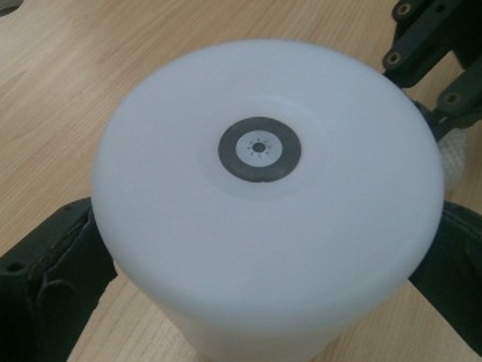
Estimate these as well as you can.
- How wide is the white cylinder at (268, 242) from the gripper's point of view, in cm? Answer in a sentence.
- The physical width of the white cylinder at (268, 242) comes out to 7.0 centimetres.
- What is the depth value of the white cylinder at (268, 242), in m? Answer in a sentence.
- The white cylinder at (268, 242) has a depth from the camera of 0.063 metres.
